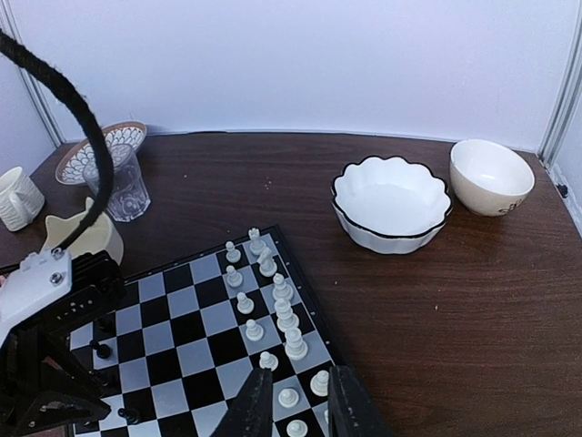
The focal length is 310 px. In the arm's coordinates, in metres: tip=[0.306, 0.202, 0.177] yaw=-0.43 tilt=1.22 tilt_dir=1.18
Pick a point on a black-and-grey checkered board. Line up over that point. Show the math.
Black-and-grey checkered board: pixel (185, 357)
Where the gripper would land: (322, 430)
Error right in the image ≈ -0.121 m
Error up in the image ≈ 0.062 m
Image right, in the arm's axes = (cos(yaw), sin(yaw)) = (cos(-0.43), sin(-0.43)) = (0.909, -0.417)
Image up, in the arm's axes = (-sin(yaw), cos(yaw)) = (0.417, 0.909)
Move = error right · image right + error up · image up = -0.121 · (0.909, -0.417) + 0.062 · (0.417, 0.909) = (-0.084, 0.107) m
Goal = tip + move = (0.306, 0.202) + (-0.084, 0.107) = (0.222, 0.309) m
Distance to move = √((-0.084)² + 0.107²) = 0.136 m
Lined up already (within 0.02 m)? 0.136 ≥ 0.02, so no
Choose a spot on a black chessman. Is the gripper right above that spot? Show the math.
Black chessman: pixel (104, 350)
Where the gripper would land: (322, 430)
Error right in the image ≈ -0.209 m
Error up in the image ≈ 0.057 m
Image right, in the arm's axes = (cos(yaw), sin(yaw)) = (cos(-0.43), sin(-0.43)) = (0.909, -0.417)
Image up, in the arm's axes = (-sin(yaw), cos(yaw)) = (0.417, 0.909)
Move = error right · image right + error up · image up = -0.209 · (0.909, -0.417) + 0.057 · (0.417, 0.909) = (-0.166, 0.139) m
Goal = tip + move = (0.306, 0.202) + (-0.166, 0.139) = (0.140, 0.341) m
Distance to move = √((-0.166)² + 0.139²) = 0.217 m
Lined up (within 0.02 m)? 0.217 ≥ 0.02, so no
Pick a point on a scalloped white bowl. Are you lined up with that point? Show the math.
Scalloped white bowl: pixel (393, 207)
Where the gripper would land: (322, 430)
Error right in the image ≈ 0.101 m
Error up in the image ≈ 0.247 m
Image right, in the arm's axes = (cos(yaw), sin(yaw)) = (cos(-0.43), sin(-0.43)) = (0.909, -0.417)
Image up, in the arm's axes = (-sin(yaw), cos(yaw)) = (0.417, 0.909)
Move = error right · image right + error up · image up = 0.101 · (0.909, -0.417) + 0.247 · (0.417, 0.909) = (0.195, 0.182) m
Goal = tip + move = (0.306, 0.202) + (0.195, 0.182) = (0.501, 0.384) m
Distance to move = √(0.195² + 0.182²) = 0.267 m
Lined up (within 0.02 m)? 0.267 ≥ 0.02, so no
